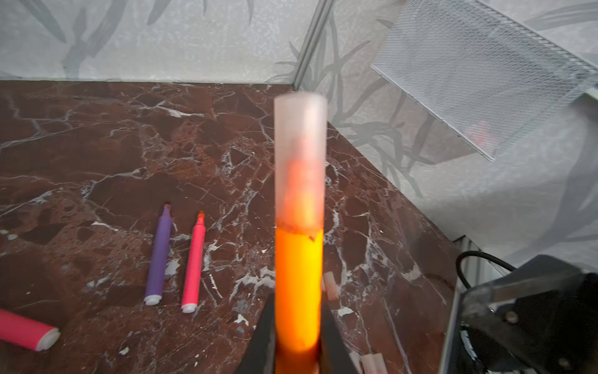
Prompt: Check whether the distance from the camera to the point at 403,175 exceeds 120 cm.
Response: No

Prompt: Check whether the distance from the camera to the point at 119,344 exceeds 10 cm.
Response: Yes

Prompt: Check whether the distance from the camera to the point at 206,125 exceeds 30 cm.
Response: Yes

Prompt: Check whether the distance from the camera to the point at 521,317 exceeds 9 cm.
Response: Yes

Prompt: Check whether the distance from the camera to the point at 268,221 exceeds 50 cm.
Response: No

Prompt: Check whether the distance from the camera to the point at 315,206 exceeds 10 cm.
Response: No

